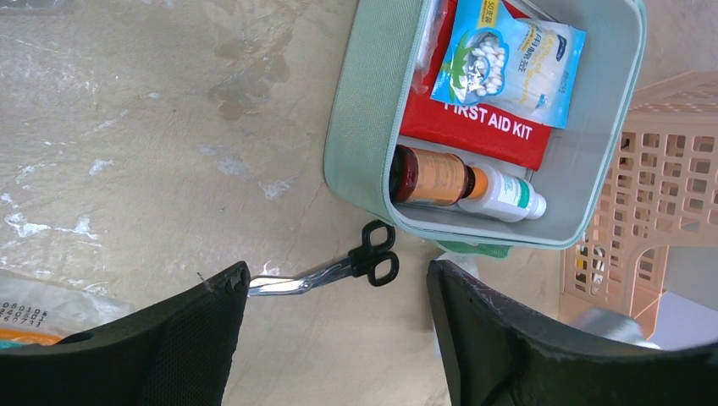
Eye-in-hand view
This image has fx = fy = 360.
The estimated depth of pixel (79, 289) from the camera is 217 mm.
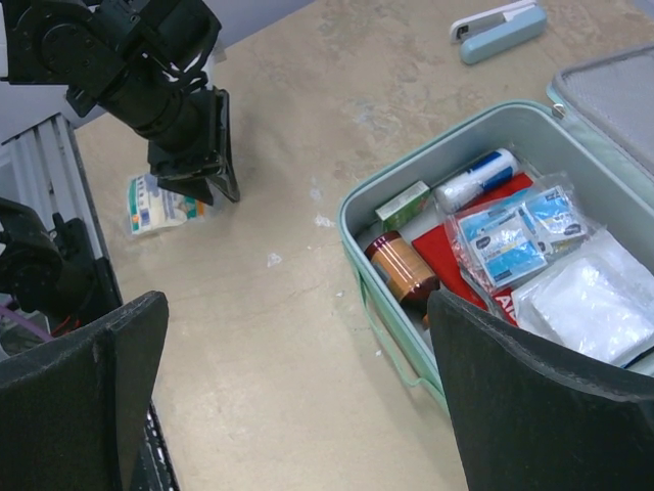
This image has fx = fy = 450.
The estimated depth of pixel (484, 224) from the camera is 425 mm.
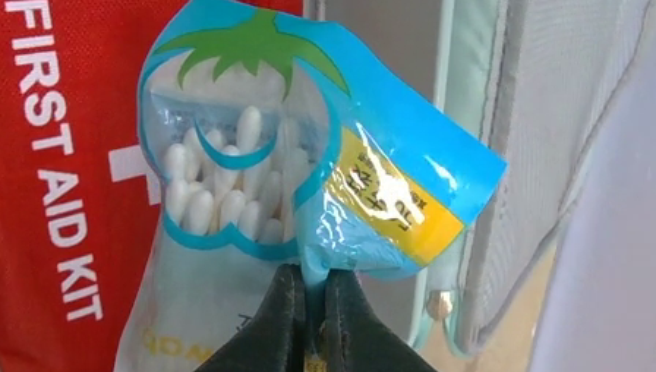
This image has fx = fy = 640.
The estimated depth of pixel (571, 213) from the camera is 455 mm.
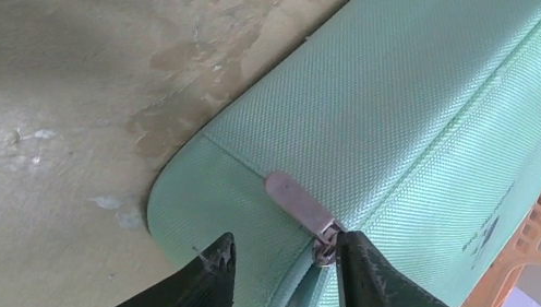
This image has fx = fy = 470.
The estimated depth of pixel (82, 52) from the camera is 164 mm.
